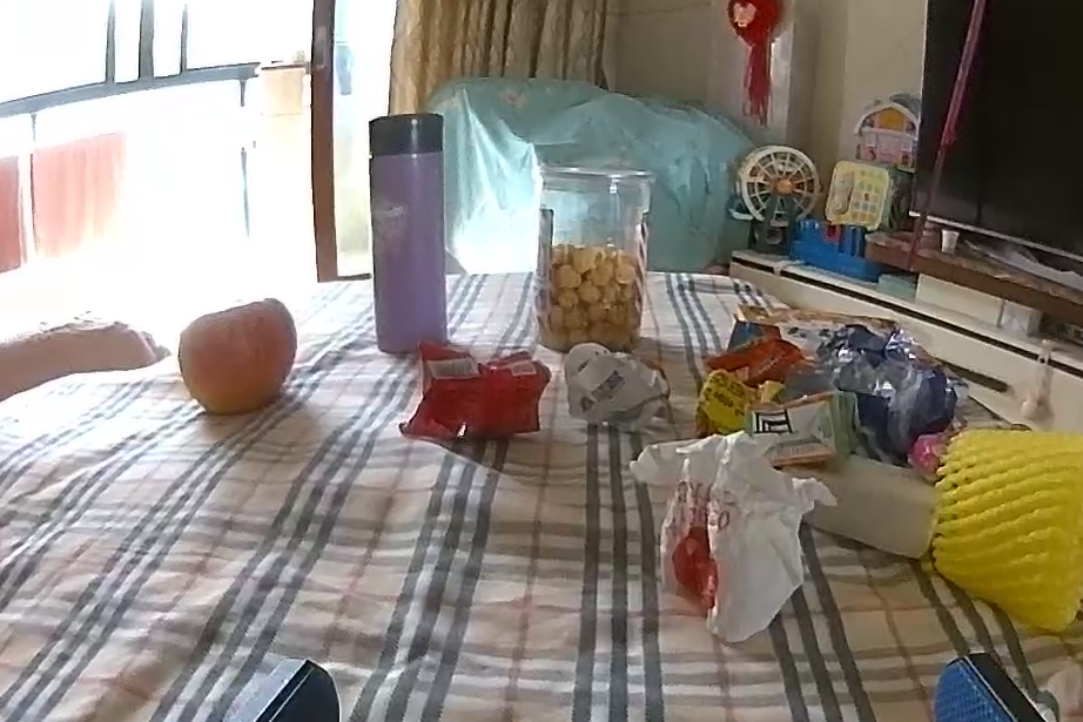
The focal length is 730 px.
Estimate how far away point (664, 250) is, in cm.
200.0
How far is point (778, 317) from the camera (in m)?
0.625
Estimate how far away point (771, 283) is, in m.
1.995
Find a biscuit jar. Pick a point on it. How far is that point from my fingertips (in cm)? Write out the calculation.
Where the fingertips would meet: at (628, 644), depth ≈ 13.1 cm
Biscuit jar: at (591, 214), depth ≈ 56.5 cm
Ahead = object depth - fingertip depth = 56.5 - 13.1 = 43.4 cm
Right of the fingertips ≈ -3.1 cm
Down from the fingertips ≈ -22.9 cm
Total distance = √(ahead² + right² + down²) = √(43.4² + (-3.1)² + (-22.9)²) = 49.2 cm
